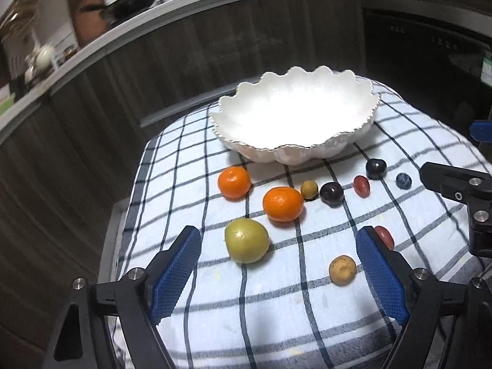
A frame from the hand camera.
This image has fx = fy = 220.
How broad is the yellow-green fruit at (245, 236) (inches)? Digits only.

1.7

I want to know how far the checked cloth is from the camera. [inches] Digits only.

6.6

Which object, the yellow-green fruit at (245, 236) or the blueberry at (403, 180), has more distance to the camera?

blueberry

